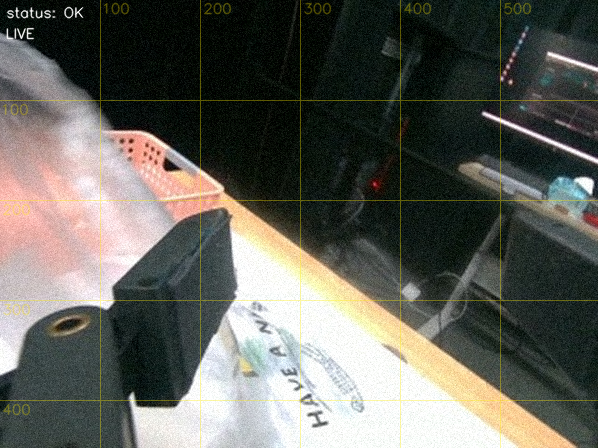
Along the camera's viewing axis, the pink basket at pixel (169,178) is sixty-four centimetres out.
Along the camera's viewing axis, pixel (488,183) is one hundred eighteen centimetres out.
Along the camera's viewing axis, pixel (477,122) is one hundred eighty-four centimetres out.
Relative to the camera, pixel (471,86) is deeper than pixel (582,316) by one hundred seventy-eight centimetres.
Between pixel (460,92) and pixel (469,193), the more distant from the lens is pixel (460,92).
